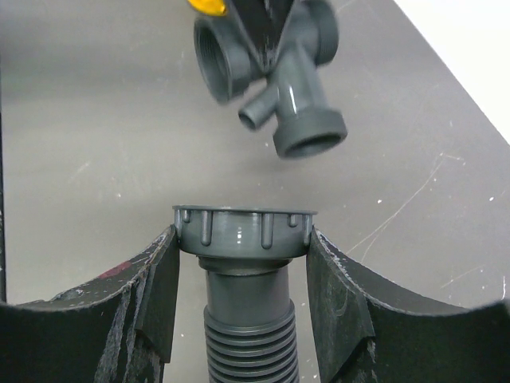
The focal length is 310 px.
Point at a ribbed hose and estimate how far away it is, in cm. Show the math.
Position in the image: (259, 354)
Edge pixels: (207, 347), (296, 341)
Size in pixels = √((296 − 207)² + (347 − 341)²) = 89 px
Physical size ≈ 4.0 cm
Distance = focal length × physical size / size in pixels = 310 × 4.0 / 89 = 13.9 cm
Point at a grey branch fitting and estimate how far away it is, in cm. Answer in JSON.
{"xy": [311, 128], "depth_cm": 22.8}
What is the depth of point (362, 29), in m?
0.58
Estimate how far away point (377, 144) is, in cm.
44.4
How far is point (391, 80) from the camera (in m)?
0.52
